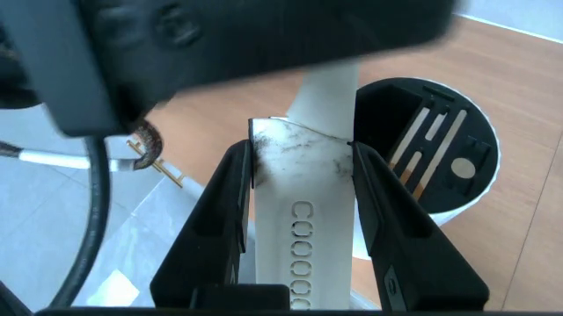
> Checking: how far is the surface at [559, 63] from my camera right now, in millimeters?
550 mm.
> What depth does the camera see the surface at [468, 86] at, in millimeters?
544 mm.
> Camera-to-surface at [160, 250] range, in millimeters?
1287 mm.
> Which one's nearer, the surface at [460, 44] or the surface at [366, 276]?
The surface at [366, 276].
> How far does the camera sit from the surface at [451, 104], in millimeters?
283 mm.
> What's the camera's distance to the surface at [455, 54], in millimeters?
594 mm.
